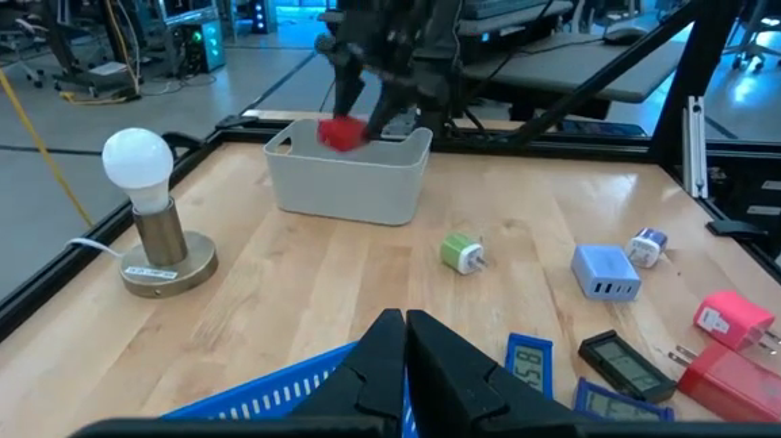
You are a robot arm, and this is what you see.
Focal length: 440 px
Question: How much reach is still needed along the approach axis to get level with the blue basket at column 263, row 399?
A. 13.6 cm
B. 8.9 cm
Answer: A

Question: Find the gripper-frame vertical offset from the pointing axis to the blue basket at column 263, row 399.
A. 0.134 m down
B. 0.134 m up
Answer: A

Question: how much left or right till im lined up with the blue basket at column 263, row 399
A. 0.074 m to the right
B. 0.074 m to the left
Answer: B

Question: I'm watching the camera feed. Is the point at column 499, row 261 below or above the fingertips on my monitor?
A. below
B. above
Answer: B

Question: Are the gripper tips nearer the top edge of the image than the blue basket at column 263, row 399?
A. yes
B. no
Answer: A

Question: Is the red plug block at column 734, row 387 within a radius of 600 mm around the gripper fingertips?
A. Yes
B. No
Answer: A

